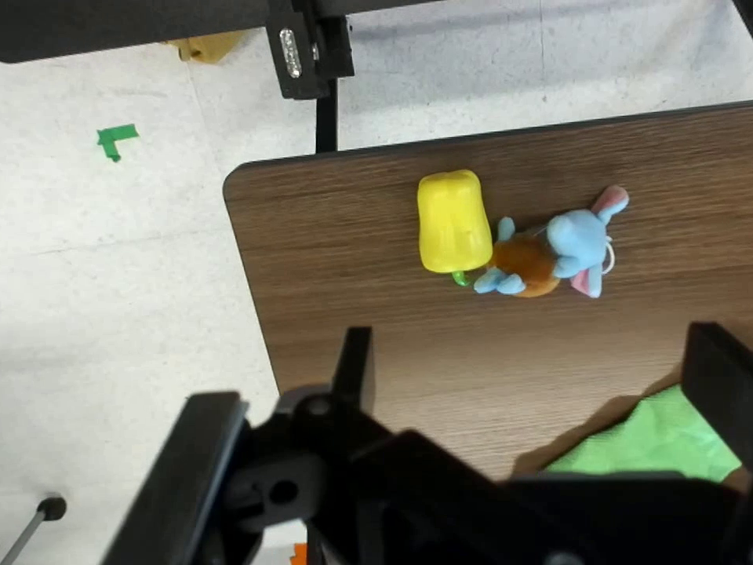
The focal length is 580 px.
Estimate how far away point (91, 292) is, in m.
1.15
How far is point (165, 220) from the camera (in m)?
1.09
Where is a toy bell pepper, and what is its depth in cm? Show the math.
Position in the image: (456, 246)
Opposite edges: (420, 233), (488, 223)
Apparent size = sqrt((488 - 420)^2 + (233 - 223)^2) = 69 px
True size: about 3.7 cm
Distance = focal length * true size / apparent size = 580 * 3.7 / 69 = 31.1 cm
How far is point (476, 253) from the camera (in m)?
0.31
